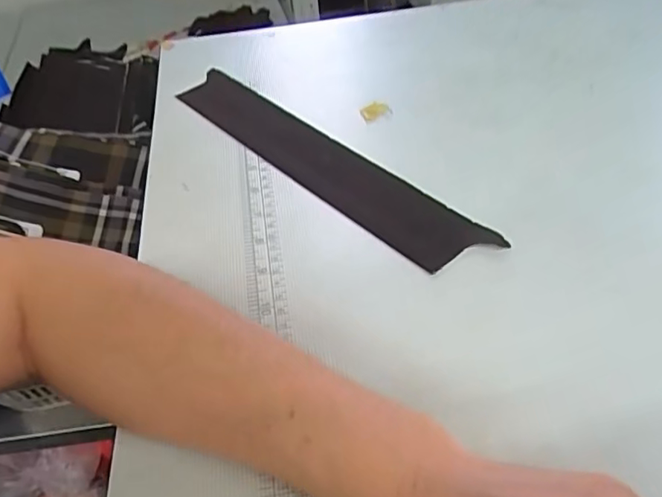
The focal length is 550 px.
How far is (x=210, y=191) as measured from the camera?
0.38 meters

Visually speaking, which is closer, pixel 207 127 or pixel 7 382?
pixel 7 382

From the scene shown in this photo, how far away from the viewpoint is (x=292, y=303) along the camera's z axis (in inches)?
12.12

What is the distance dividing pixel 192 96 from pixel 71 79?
12.59 inches

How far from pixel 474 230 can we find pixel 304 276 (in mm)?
106

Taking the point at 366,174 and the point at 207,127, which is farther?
the point at 207,127

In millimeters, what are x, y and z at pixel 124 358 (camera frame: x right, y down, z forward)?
(-86, 46, 228)

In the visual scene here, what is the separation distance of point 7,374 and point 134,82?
529mm

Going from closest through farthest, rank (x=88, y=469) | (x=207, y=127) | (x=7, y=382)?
(x=7, y=382) < (x=207, y=127) < (x=88, y=469)

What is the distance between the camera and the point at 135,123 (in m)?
0.60

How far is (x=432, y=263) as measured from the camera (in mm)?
319

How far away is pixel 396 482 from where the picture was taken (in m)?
0.20

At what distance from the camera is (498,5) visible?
0.53 meters

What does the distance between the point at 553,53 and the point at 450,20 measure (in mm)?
96

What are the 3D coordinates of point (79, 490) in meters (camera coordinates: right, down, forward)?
(-0.354, 0.341, 0.773)

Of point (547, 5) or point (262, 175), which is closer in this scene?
point (262, 175)

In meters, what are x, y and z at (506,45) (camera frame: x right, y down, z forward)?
(0.155, -0.179, 0.484)

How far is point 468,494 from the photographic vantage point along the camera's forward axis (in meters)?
0.19

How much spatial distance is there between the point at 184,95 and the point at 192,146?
0.261 ft

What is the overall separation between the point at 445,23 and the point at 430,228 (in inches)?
10.30

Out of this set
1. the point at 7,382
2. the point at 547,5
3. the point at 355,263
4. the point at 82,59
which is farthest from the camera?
the point at 82,59

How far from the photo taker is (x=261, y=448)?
0.21 metres

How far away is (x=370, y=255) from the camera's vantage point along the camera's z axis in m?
0.32
